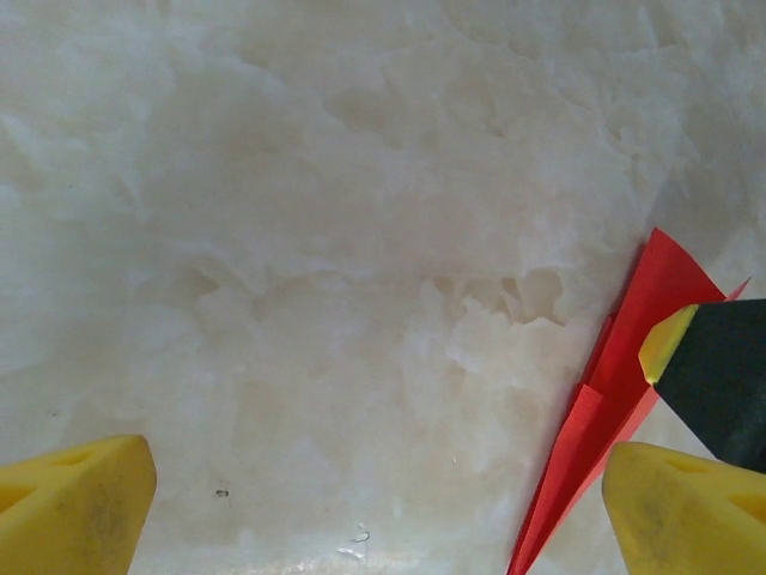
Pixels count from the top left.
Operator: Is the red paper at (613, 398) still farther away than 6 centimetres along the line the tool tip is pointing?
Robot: Yes
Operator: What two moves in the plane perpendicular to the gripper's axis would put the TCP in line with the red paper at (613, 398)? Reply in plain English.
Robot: The alignment correction needed for the red paper at (613, 398) in the tool frame is 11.8 centimetres to the right and 8.0 centimetres down.
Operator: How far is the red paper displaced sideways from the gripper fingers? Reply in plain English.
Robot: With respect to the gripper tips, the lateral displacement of the red paper is 11.8 centimetres to the right.
